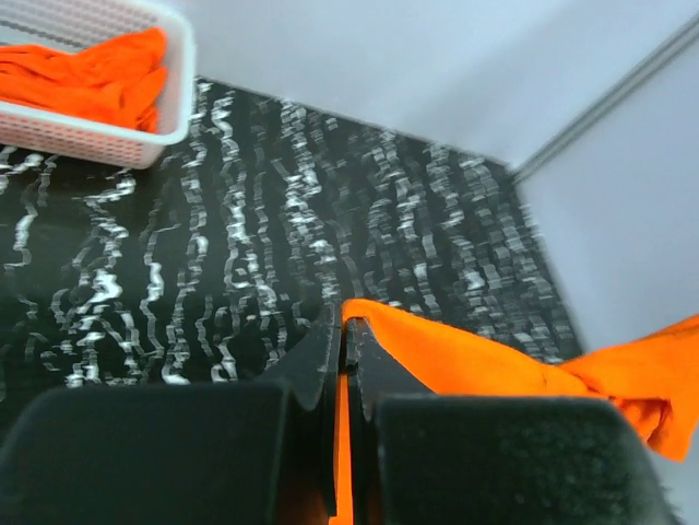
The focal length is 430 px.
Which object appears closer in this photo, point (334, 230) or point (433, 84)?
point (334, 230)

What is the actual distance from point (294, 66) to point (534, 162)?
65.6 cm

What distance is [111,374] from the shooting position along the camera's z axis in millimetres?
453

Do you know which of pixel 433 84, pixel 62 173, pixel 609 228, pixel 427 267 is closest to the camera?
pixel 62 173

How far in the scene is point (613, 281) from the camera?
2.903 ft

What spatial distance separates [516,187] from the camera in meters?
1.046

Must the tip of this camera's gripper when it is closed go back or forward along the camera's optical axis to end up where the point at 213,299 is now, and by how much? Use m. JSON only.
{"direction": "forward", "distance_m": 0.399}

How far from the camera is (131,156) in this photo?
0.544m

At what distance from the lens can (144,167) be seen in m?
0.579

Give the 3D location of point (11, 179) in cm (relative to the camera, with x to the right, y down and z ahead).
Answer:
(-40.5, -10.3, 50.2)

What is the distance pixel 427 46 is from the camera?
75.0cm

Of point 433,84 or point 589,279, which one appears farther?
point 589,279

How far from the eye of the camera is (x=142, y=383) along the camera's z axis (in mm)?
464

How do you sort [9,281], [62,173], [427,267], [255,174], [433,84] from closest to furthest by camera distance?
[9,281] → [62,173] → [255,174] → [427,267] → [433,84]

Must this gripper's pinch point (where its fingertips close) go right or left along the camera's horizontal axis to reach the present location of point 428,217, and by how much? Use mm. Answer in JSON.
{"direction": "right", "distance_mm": 153}

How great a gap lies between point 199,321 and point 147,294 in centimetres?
6.8

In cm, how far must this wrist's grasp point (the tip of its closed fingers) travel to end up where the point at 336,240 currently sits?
54.7

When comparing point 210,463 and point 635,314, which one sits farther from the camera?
point 635,314

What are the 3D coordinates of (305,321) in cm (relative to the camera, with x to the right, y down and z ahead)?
(-6.4, 7.6, 59.4)

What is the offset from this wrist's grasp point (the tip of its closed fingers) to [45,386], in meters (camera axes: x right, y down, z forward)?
(-0.305, 0.101, 0.273)

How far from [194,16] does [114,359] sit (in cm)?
51.2

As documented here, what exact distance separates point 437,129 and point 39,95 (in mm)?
721

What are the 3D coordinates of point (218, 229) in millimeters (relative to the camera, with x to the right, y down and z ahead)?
(-187, -53, 601)

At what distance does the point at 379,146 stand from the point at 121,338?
60.2 cm

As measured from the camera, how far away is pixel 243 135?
27.91 inches

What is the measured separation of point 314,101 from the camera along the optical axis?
32.27 inches

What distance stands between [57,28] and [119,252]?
0.353 meters
